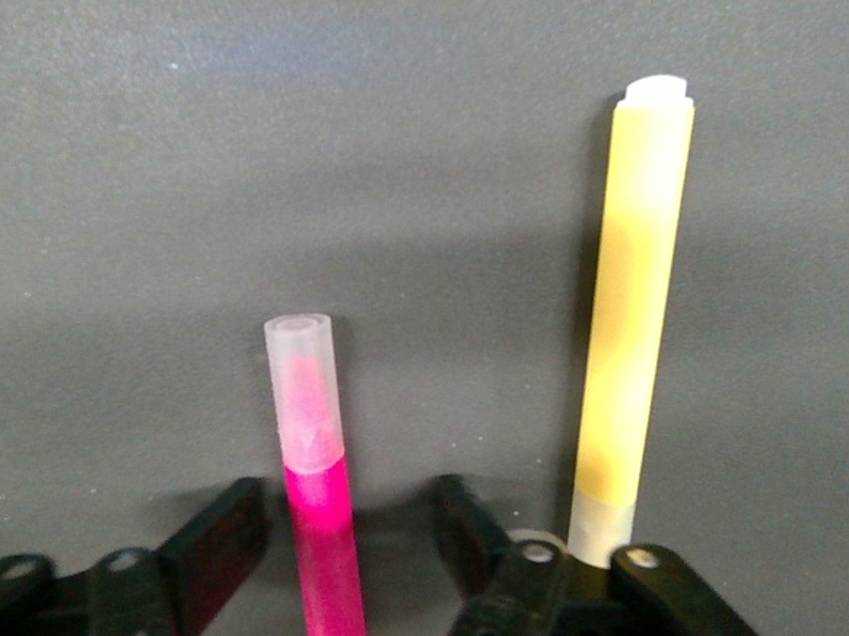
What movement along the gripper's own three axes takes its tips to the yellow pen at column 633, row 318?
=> Right by 2.6 inches, up by 2.5 inches, back by 1.3 inches.
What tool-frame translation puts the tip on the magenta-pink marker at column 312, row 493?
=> Left by 0.3 inches, up by 0.8 inches, back by 1.0 inches.
